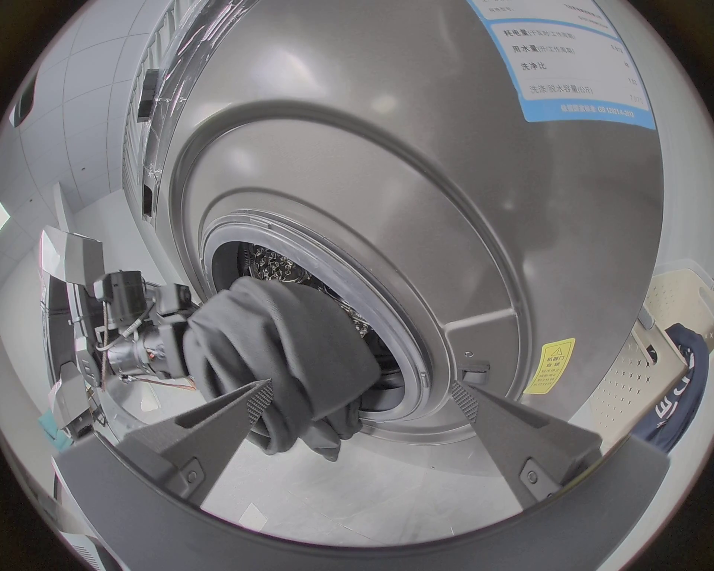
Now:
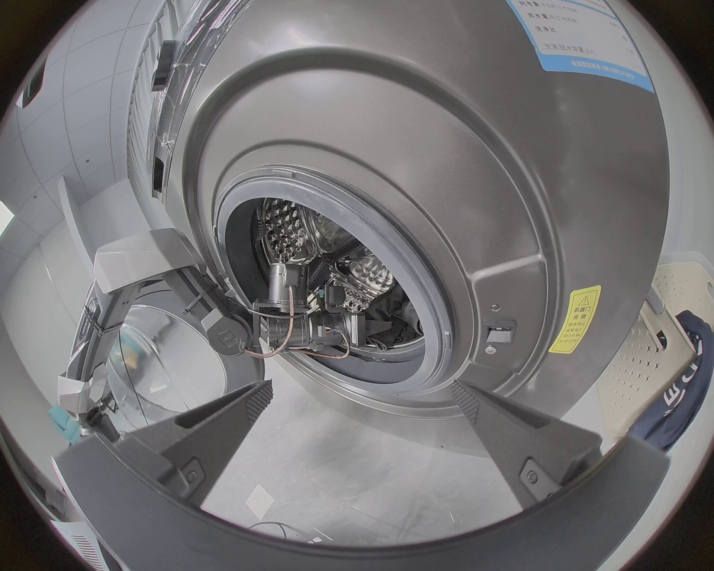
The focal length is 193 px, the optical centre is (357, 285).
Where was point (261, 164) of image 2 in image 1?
[241, 208]
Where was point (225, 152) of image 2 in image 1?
[208, 191]
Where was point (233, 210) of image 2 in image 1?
[217, 248]
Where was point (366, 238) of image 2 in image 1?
[339, 290]
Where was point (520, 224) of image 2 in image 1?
[490, 283]
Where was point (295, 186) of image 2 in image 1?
[271, 236]
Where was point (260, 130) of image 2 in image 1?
[238, 176]
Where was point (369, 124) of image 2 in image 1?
[339, 181]
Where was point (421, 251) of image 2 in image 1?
[394, 303]
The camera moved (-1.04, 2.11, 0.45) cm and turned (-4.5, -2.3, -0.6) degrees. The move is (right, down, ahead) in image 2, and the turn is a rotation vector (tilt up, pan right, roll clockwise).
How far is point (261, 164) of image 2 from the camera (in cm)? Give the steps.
Match in image 1: (241, 208)
Lens distortion: too large to triangulate
Depth by eye: about 11.9 cm
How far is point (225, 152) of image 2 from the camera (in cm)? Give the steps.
Match in image 1: (208, 191)
Lens distortion: too large to triangulate
Depth by eye: about 12.6 cm
